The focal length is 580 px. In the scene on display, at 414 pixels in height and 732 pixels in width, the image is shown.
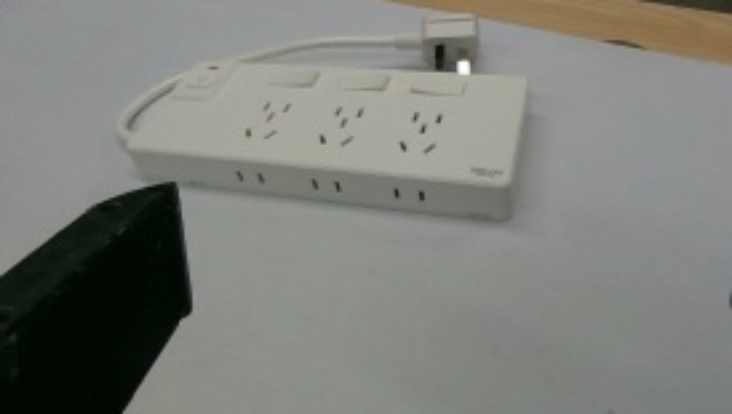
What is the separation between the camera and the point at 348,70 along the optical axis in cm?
34.0

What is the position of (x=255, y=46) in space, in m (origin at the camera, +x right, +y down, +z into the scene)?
(-0.082, -0.119, 0.428)

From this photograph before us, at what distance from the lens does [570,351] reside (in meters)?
0.227

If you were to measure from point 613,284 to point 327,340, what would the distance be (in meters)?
0.123

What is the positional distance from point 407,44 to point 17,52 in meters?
0.338

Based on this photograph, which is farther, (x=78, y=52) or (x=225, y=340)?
(x=78, y=52)

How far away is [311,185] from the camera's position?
0.297 metres

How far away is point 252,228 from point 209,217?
0.027 meters

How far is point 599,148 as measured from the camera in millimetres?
299

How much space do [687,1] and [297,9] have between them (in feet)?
4.656

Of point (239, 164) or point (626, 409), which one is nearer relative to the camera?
point (626, 409)

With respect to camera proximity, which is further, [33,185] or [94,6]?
[94,6]

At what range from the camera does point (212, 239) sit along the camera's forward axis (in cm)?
30.2

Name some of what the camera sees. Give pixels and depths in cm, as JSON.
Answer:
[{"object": "power strip", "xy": [356, 145], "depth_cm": 29.3}]

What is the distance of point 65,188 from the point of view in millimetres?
352

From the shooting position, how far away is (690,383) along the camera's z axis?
0.686 ft

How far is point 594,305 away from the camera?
237 mm

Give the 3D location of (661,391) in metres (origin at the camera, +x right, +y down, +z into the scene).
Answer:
(0.108, 0.068, 0.210)
